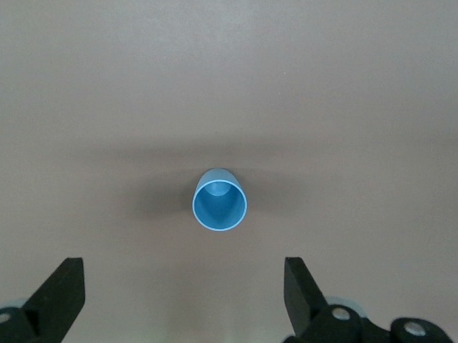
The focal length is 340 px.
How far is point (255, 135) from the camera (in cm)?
57.0
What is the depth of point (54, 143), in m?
0.57
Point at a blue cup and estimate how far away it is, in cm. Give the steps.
Position in the image: (218, 200)
Opposite edges: (219, 168), (219, 230)
Size in the image = 230 - 168 = 62 px
Actual size ~ 10.0 cm
Distance = focal length * actual size / size in the image = 340 * 10.0 / 62 = 54.8 cm
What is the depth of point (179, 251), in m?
0.61
